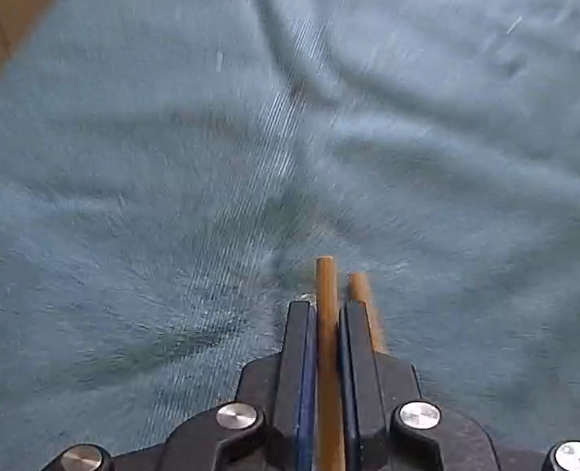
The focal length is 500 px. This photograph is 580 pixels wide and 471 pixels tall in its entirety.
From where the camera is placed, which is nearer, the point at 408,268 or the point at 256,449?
the point at 256,449

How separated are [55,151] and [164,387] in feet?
0.334

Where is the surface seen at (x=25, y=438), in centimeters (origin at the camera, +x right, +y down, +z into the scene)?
(-8.8, 6.9, 14.1)

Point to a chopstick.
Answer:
(332, 457)

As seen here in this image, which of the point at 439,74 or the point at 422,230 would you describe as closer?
the point at 422,230

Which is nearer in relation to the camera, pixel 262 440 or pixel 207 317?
pixel 262 440

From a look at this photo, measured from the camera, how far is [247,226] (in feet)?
0.604

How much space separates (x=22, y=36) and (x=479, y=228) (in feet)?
4.021

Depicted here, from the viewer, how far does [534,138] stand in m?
0.221

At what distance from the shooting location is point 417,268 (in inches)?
7.31

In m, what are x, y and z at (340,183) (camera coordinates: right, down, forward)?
(0.020, -0.020, 0.196)

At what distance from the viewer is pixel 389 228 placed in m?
0.191

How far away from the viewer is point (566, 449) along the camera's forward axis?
0.215 ft

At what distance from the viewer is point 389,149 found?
0.676 ft

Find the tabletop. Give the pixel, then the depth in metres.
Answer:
(87, 212), 0.177 metres

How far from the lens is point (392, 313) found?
0.177m

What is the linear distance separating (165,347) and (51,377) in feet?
0.136

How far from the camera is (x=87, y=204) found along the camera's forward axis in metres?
0.179

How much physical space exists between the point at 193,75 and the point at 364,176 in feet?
0.285
